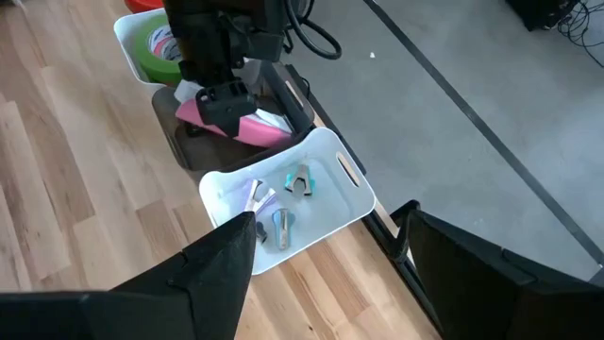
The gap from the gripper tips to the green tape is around 43 centimeters.
